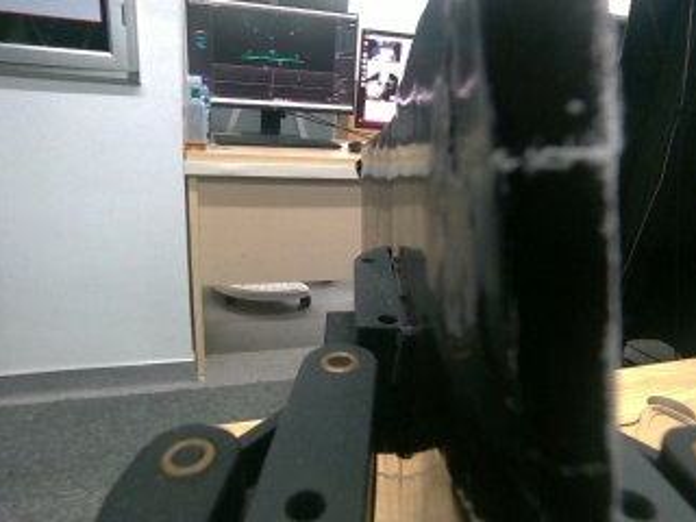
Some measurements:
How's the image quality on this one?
It's a bit soft and grainy, with the dark object up close looking blurry.
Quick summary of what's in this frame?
A black gripper is around a glossy dark upright object, with a desk, monitors and a bottle in the room behind it.
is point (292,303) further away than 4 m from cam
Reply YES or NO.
NO
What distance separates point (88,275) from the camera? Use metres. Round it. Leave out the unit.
1.4
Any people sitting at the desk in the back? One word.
No
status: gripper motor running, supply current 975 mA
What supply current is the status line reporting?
The supply current is 975 mA.
